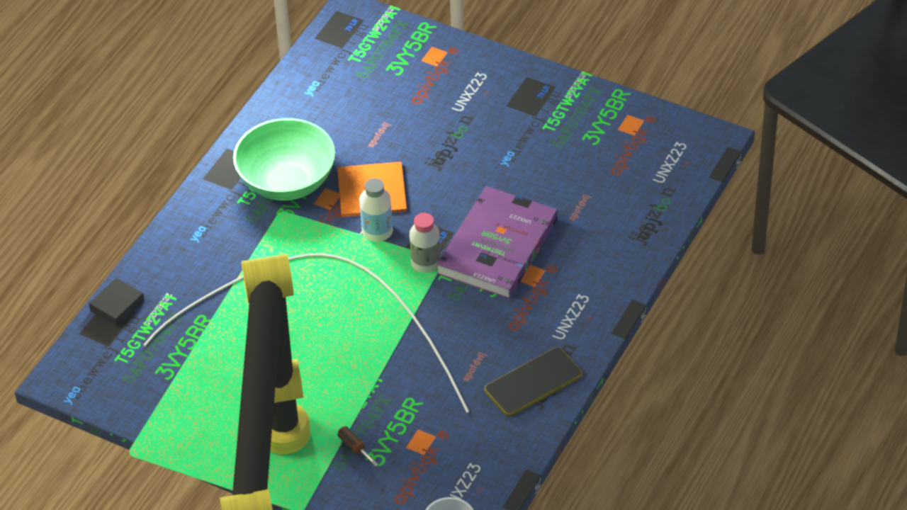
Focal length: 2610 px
the bowl located at column 284, row 159 distance from viewpoint (feet): 14.0
camera-nearest of pixel column 15, row 423 and pixel column 579, row 179: pixel column 579, row 179
the tile located at column 358, row 179 depth (feet): 13.9
estimated depth of the screwdriver located at column 353, row 442 (feet): 12.6
depth of the phone located at column 533, row 382 (feet): 12.9
distance from camera to pixel column 550, row 224 (feet): 13.6
depth reading for pixel column 281, row 178 (feet): 13.9
